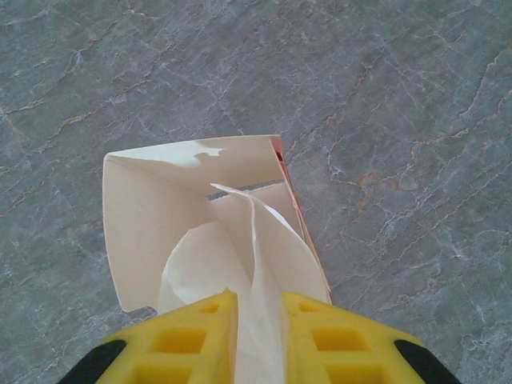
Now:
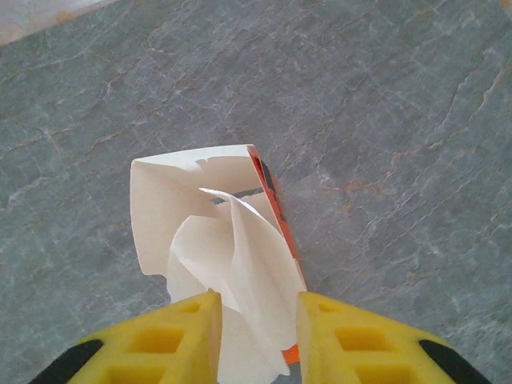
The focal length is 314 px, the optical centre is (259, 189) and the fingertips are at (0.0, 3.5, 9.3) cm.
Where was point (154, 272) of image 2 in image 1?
[136, 306]
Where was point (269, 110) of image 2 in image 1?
[272, 88]
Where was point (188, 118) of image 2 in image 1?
[176, 96]
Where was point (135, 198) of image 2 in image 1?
[109, 200]
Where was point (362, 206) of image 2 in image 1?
[378, 203]
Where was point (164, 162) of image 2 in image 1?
[149, 157]
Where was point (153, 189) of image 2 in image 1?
[133, 188]
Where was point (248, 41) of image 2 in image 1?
[247, 5]
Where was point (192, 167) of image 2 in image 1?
[188, 162]
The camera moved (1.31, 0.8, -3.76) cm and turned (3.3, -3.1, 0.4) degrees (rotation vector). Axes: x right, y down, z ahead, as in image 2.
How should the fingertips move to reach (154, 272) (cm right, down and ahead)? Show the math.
Same point in image 1: (136, 306)
Lens distortion: small
Without the rotation = (136, 306) rotated by (-3.3, 3.1, -0.4) degrees = (153, 325)
Shift in y = 325 - 272 = 53 px
Pixels from centre = 325 - 189 = 136 px
Depth = (focal length · move down - pixels from centre · move ahead) / shift = (314 · 0.8 - 136 · (-3.76)) / 53 = (251.2 - (-511.36)) / 53 = 762.56 / 53 = 14.4 cm
Right of the camera = (x - centre x) · depth / focal length = (154 - 259) · 14.4 / 314 = -4.8 cm
Down from the camera = (y - centre y) · depth / focal length = (272 - 189) · 14.4 / 314 = 3.8 cm
From the fingertips = (right, down, depth) - fingertips = (-4.8, 3.8, 14.4) - (0.0, 3.5, 9.3) = (-4.8, 0.3, 5.1) cm
Would the fingertips close on that exact spot? no
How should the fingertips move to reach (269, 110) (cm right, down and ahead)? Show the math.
Same point in image 1: (272, 88)
Lens distortion: small
Without the rotation = (272, 88) rotated by (-3.3, 3.1, -0.4) degrees = (288, 107)
Shift in x = 288 - 269 = 19 px
Pixels from centre = 288 - 259 = 29 px
Depth = (focal length · move right - pixels from centre · move ahead) / shift = (314 · 1.31 - 29 · (-3.76)) / 19 = (411.34 - (-109.04)) / 19 = 520.38 / 19 = 27.4 cm
Right of the camera = (x - centre x) · depth / focal length = (269 - 259) · 27.4 / 314 = 0.9 cm
Down from the camera = (y - centre y) · depth / focal length = (110 - 189) · 27.4 / 314 = -6.9 cm
From the fingertips = (right, down, depth) - fingertips = (0.9, -6.9, 27.4) - (0.0, 3.5, 9.3) = (0.9, -10.4, 18.1) cm
Would the fingertips close on that exact spot? no
